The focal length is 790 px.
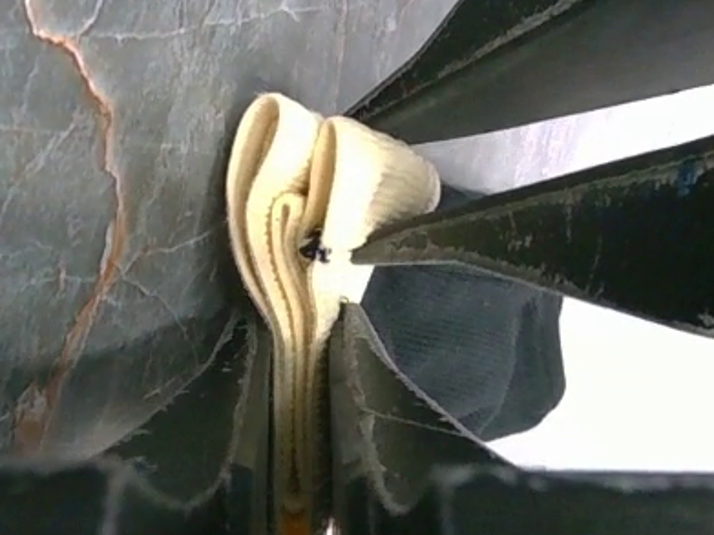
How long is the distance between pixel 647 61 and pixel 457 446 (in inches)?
2.89

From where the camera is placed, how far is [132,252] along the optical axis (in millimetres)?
117

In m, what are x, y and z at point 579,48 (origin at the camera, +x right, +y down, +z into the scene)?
(0.033, -0.032, 0.117)

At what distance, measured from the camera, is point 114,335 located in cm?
12.0

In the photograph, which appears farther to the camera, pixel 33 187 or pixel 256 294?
pixel 256 294

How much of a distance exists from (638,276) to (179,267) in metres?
0.070

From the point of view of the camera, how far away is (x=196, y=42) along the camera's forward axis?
114mm

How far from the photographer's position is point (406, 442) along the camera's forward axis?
83 mm

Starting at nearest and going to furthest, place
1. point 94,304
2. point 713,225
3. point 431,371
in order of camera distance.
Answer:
point 713,225, point 94,304, point 431,371

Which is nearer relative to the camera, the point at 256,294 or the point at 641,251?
the point at 641,251

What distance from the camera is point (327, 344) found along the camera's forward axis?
127mm

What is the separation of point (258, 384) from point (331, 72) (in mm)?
72

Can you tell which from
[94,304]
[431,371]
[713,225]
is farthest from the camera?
[431,371]

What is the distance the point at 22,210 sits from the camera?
0.096 meters

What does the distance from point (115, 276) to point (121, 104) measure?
0.026m

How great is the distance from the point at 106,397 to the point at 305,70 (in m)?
0.067

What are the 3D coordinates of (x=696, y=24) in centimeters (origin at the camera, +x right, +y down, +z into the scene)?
(4.8, -3.5, 11.4)

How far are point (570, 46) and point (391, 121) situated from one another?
3.4 centimetres

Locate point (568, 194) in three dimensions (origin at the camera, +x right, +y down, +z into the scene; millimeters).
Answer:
(28, -10, 107)

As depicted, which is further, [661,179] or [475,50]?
[475,50]

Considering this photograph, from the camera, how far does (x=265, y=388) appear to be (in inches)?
4.07

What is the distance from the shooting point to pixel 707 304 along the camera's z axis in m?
0.093

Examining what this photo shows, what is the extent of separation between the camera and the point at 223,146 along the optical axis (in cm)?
12.8
